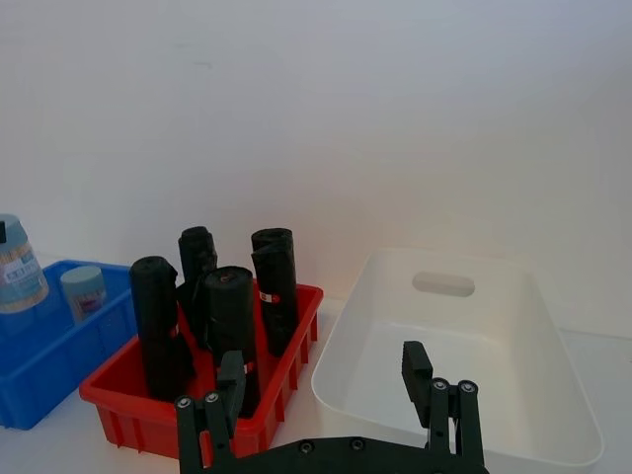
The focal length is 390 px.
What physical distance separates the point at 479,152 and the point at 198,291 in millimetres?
385

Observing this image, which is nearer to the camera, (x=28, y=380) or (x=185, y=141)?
(x=28, y=380)

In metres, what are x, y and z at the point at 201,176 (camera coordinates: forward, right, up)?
(0.610, -0.177, 0.096)

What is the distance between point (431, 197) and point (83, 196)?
59.8 cm

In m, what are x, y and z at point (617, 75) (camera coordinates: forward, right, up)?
(0.416, 0.326, 0.175)

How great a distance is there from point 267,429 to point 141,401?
112mm

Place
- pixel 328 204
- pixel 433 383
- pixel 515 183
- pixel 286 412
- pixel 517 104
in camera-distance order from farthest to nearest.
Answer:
pixel 328 204, pixel 515 183, pixel 517 104, pixel 286 412, pixel 433 383

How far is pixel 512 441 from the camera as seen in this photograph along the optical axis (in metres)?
0.368

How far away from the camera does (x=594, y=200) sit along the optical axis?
465 mm

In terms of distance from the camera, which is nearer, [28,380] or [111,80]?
[28,380]

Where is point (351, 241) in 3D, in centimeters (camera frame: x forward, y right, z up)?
(58.1, 5.4, -0.6)

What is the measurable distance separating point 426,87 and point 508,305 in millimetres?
288

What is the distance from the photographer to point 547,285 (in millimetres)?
520

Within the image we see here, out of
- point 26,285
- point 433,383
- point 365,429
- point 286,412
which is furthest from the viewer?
point 286,412

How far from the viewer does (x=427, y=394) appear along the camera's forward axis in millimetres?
143

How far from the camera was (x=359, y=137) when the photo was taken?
1.704 feet

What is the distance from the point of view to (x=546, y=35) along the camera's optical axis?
420mm

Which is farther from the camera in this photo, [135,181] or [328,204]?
[135,181]

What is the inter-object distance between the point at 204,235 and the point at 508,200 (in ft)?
1.247

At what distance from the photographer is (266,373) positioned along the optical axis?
46.3cm

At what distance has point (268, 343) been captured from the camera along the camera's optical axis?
0.487m

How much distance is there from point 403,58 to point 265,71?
18.3cm

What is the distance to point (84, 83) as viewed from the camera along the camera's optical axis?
0.607 metres
